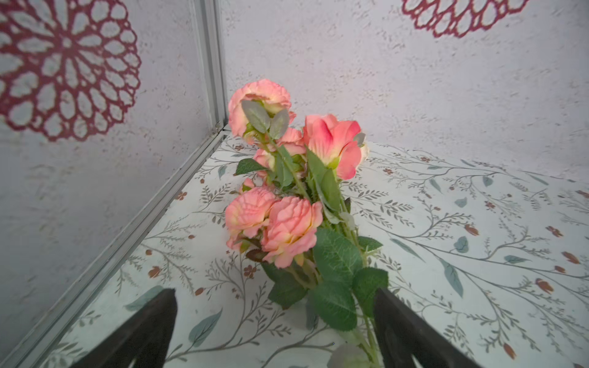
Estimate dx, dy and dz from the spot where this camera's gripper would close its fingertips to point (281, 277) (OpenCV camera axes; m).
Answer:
(0.001, 0.036, 0.105)

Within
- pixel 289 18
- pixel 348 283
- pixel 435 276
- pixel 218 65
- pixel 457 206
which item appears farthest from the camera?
pixel 218 65

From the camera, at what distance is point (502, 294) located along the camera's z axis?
0.201 m

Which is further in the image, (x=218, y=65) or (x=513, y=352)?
(x=218, y=65)

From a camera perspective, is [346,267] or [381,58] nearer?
[346,267]

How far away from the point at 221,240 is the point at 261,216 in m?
0.072

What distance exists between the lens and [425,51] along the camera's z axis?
0.327m

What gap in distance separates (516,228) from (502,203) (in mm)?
44

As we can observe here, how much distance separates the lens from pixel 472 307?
0.633 feet

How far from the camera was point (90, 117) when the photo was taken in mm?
222

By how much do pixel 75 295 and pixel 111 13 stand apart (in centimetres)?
27.6

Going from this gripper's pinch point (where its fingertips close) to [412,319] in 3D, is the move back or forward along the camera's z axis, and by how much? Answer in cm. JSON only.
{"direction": "back", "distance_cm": 2.6}

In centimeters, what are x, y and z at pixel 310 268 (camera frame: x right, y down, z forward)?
(2.7, 7.0, 17.9)

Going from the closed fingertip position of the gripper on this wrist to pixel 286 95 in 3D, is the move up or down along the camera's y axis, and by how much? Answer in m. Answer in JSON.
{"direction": "up", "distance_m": 0.144}

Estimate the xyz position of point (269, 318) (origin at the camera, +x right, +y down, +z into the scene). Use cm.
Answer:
(-0.9, 11.3, 18.2)

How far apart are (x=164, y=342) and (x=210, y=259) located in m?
0.150

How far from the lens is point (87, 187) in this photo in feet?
0.751

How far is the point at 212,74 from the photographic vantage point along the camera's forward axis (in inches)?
15.93

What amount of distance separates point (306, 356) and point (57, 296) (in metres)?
0.250

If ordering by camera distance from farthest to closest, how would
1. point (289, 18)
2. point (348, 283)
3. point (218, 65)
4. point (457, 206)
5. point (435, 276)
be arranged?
point (218, 65)
point (289, 18)
point (457, 206)
point (435, 276)
point (348, 283)

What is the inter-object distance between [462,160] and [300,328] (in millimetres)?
382

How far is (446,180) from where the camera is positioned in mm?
317

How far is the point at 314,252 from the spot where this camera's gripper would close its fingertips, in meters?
0.083

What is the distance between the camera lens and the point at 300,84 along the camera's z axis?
0.401m

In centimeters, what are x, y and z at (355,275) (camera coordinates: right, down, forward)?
(6.0, 6.9, 16.2)

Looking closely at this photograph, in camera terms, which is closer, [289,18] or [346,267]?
[346,267]

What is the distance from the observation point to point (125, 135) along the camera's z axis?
0.261 meters
